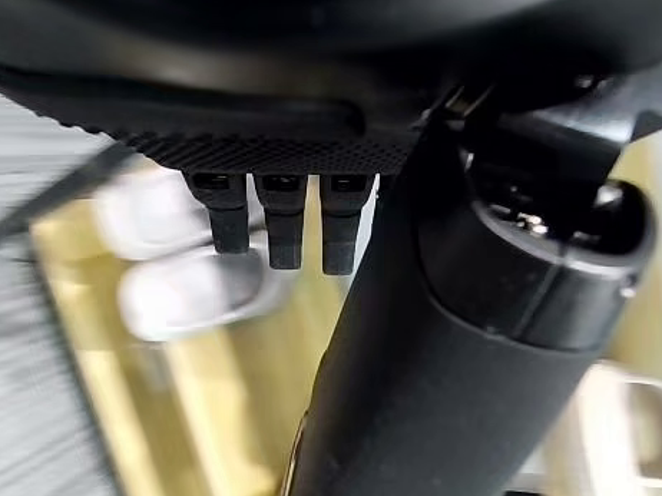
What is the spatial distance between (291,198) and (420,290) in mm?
71

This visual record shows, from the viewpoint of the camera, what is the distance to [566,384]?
0.233ft

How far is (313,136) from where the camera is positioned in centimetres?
6.7

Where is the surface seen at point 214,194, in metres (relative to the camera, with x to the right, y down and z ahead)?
(-0.034, -0.016, 0.126)

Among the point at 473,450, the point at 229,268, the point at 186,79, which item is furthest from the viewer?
the point at 229,268

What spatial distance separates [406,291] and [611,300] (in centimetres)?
2.8

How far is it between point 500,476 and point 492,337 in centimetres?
3.5

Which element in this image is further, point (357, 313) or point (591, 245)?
point (357, 313)

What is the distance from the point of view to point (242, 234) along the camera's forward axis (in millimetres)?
155

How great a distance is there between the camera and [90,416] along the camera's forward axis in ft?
2.265

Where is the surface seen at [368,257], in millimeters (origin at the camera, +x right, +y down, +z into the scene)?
(7, 2, 79)

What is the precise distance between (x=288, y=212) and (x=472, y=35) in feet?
0.320

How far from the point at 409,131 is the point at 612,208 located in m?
0.030

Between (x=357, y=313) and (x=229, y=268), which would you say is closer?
(x=357, y=313)

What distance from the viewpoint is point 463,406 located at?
0.241 feet

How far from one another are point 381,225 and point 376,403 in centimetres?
3.3

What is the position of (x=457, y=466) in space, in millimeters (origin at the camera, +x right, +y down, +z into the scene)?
(24, 41, 81)

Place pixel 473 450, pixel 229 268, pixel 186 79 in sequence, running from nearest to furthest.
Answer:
1. pixel 186 79
2. pixel 473 450
3. pixel 229 268

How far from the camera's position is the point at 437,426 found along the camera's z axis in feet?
0.253

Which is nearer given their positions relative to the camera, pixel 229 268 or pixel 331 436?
pixel 331 436

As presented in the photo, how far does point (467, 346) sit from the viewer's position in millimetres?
68

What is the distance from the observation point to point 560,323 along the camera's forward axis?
6.2 centimetres

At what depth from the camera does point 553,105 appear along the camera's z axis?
55mm
